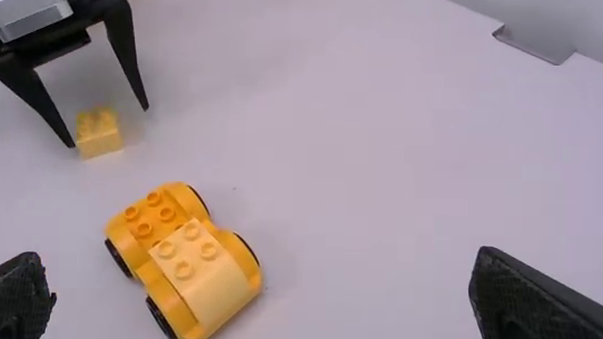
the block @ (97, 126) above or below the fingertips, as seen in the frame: Above.
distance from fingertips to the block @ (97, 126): 0.268 m.
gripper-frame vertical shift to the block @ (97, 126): 0.080 m down.
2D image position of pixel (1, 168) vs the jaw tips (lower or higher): Higher.
